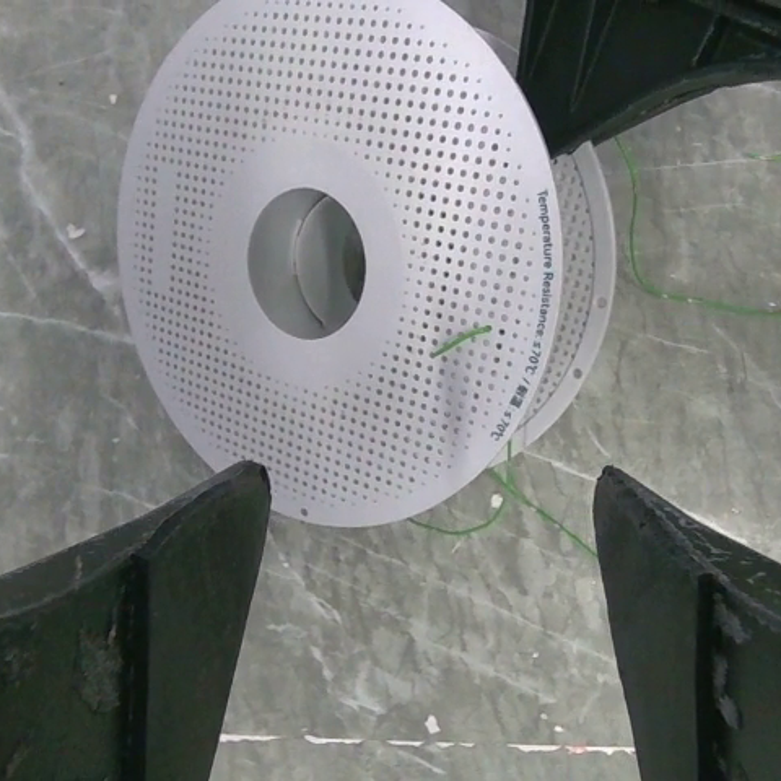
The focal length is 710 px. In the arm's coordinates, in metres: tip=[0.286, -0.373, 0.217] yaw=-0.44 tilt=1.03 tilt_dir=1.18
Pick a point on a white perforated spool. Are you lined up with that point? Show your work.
White perforated spool: at (340, 98)
Where the gripper would land if lowered vertically: (464, 483)
Offset right in the picture ≈ -0.040 m
Offset up in the picture ≈ 0.127 m
Picture right, in the arm's axes = (cos(yaw), sin(yaw)) = (cos(-0.44), sin(-0.44)) = (0.905, -0.426)
Picture up, in the arm's axes = (-sin(yaw), cos(yaw)) = (0.426, 0.905)
Move = offset right × picture right + offset up × picture up = -0.040 × (0.905, -0.426) + 0.127 × (0.426, 0.905) = (0.018, 0.132) m
Goal = tip + move = (0.286, -0.373) + (0.018, 0.132) = (0.304, -0.241) m
Distance to move = √(0.018² + 0.132²) = 0.133 m
Lined up (within 0.02 m)? 0.133 ≥ 0.02, so no
